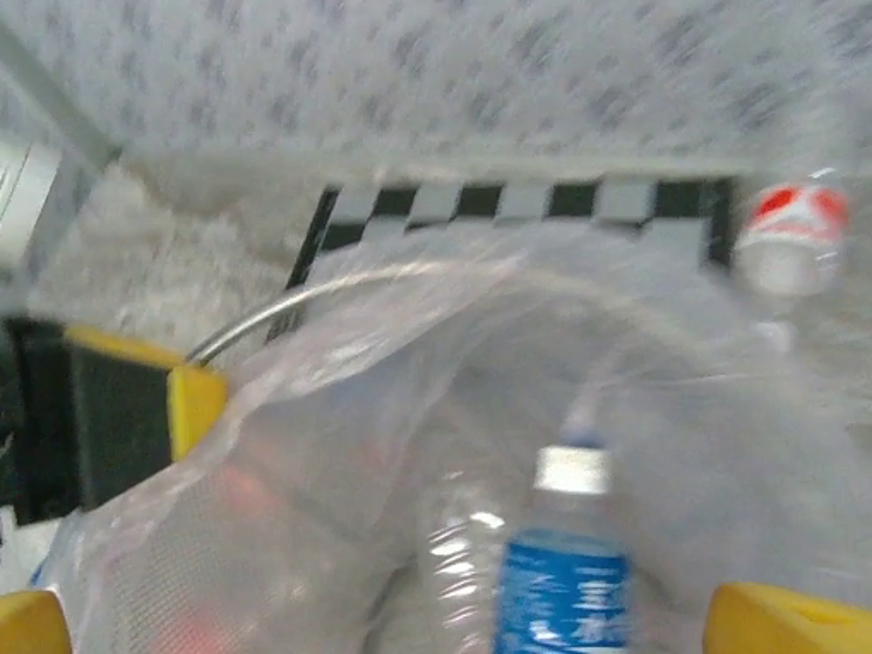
[request] Compare the true physical dimensions of the blue label and the white cap at pixel (578, 469). Which is smaller?
[reply] white cap
[request] On the screen, to get to the white cap at pixel (578, 469), which vertical direction does the blue label need to take?
[reply] up
[request] Tell me: right or left, which way does the white cap at pixel (578, 469) have to move to be centred across the width of the photo?
[reply] left
